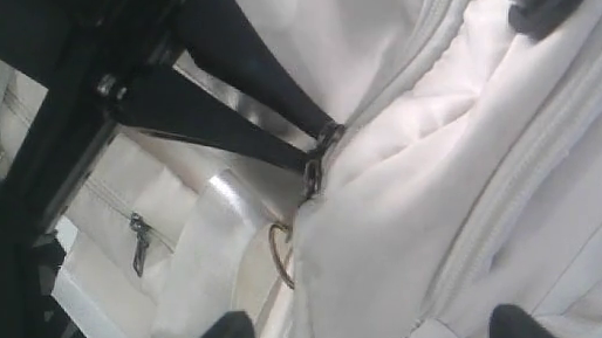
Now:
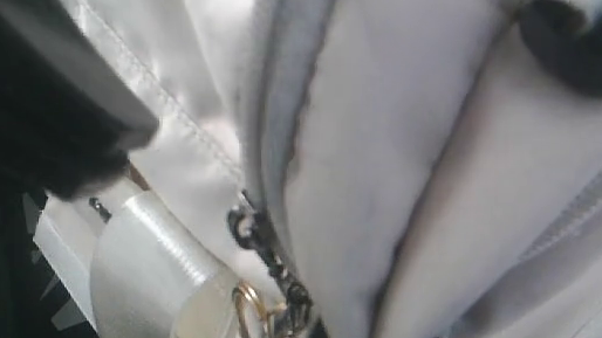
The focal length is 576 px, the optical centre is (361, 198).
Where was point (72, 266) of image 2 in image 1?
[88, 313]
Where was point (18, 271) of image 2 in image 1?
[31, 332]
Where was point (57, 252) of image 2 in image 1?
[75, 302]
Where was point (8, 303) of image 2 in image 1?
out of view
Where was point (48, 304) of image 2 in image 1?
out of view
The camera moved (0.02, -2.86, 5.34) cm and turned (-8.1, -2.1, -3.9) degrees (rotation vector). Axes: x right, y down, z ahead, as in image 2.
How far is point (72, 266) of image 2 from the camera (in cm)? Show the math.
Same point in image 1: (88, 313)
Lens distortion: small
Corrected for the turn = (88, 313) rotated by (8.1, 2.1, 3.9) degrees = (113, 212)
Disparity in y = 212 − 266 = -54 px
Pixels from centre = 212 − 198 = 14 px
Depth = (focal length × move down − pixels from centre × move ahead) / disparity = (576 × (-2.86) − 14 × 5.34) / (-54) = (-1647.36 − 74.76) / (-54) = -1722.12 / (-54) = 31.9 cm
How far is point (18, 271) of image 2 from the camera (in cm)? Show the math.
Same point in image 1: (31, 332)
Lens distortion: small
Corrected for the turn = (31, 332) rotated by (8.1, 2.1, 3.9) degrees = (59, 226)
Disparity in y = 226 − 271 = -45 px
Pixels from centre = 226 − 198 = 28 px
Depth = (focal length × move down − pixels from centre × move ahead) / disparity = (576 × (-2.86) − 28 × 5.34) / (-45) = (-1647.36 − 149.52) / (-45) = -1796.88 / (-45) = 39.9 cm
